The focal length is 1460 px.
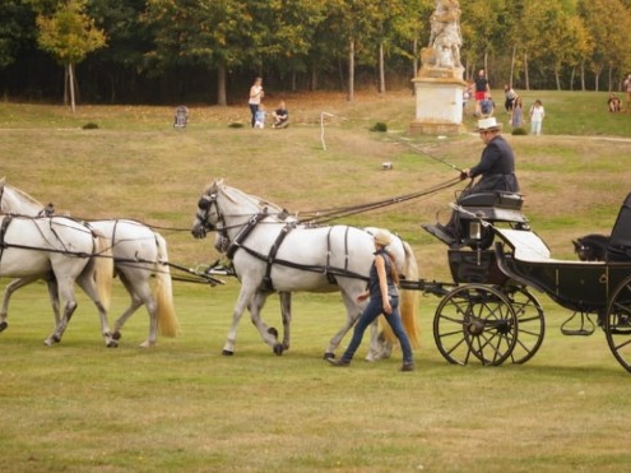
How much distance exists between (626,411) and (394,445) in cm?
308

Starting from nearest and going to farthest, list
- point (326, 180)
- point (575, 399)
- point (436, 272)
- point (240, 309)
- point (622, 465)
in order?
point (622, 465)
point (575, 399)
point (240, 309)
point (436, 272)
point (326, 180)

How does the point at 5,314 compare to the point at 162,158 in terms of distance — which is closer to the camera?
the point at 5,314

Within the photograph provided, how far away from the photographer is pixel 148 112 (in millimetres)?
72150

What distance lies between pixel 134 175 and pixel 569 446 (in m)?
35.7

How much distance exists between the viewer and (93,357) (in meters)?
20.1

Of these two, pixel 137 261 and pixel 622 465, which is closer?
pixel 622 465

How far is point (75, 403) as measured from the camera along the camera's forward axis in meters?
15.8

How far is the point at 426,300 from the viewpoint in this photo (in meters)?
32.7

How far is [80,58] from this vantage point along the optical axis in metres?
71.1

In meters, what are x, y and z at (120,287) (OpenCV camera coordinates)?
(-4.64, 1.21, 34.90)

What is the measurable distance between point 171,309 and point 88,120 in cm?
4661

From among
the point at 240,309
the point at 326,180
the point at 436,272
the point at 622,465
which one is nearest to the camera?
the point at 622,465

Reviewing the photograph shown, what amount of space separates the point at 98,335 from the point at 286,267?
4.54m

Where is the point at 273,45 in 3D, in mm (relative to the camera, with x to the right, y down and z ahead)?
(-2261, -10281, 78737)

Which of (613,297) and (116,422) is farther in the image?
(613,297)

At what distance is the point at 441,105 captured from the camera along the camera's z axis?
184 ft

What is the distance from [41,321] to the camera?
85.5 ft

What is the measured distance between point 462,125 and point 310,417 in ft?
138

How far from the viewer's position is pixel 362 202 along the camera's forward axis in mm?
43326

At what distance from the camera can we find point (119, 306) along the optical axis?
2968cm

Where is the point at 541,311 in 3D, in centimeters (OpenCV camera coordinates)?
(280, 93, 1813)

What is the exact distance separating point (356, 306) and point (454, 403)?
14.4 ft
